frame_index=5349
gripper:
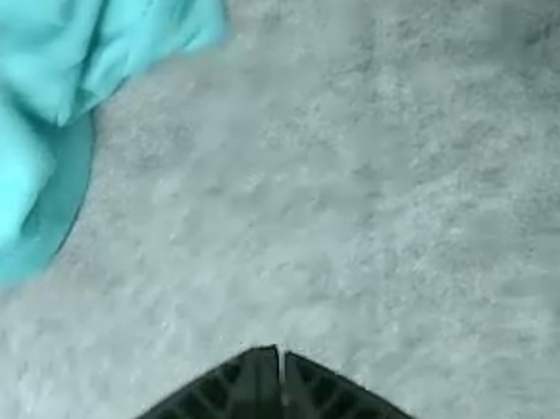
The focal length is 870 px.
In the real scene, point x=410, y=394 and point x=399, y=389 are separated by 0.4 centimetres, point to point.
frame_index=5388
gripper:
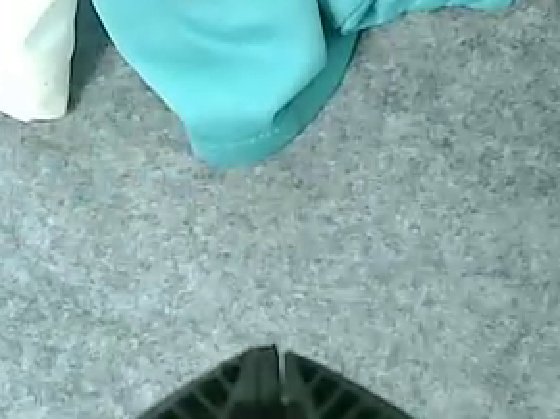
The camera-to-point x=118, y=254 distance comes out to 28.0 centimetres.
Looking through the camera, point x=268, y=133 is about 24.5 centimetres away.
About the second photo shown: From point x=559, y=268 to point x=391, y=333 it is 5.3 centimetres.
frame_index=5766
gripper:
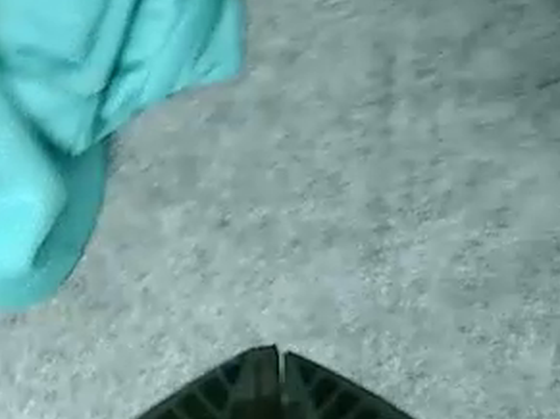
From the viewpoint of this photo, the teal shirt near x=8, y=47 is 22.3 centimetres away.
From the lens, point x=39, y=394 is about 27.0 centimetres away.
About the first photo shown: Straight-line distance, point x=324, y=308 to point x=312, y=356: 1.5 centimetres.
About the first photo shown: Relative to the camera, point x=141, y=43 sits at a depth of 23.2 centimetres.
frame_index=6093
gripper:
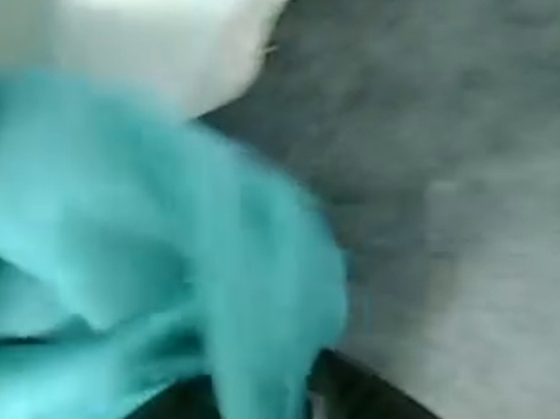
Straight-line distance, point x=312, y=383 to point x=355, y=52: 5.6 centimetres.
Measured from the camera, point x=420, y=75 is 14.6 centimetres away.
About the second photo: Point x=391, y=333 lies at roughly 26.0 centimetres from the camera.
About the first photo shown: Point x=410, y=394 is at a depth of 24.6 centimetres.
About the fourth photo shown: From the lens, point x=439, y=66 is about 14.5 centimetres away.
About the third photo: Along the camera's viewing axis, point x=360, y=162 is 24.1 centimetres out.
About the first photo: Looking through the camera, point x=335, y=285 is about 24.6 centimetres away.
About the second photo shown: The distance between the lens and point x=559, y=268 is 24.8 centimetres.
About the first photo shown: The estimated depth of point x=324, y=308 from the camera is 24.7 centimetres.
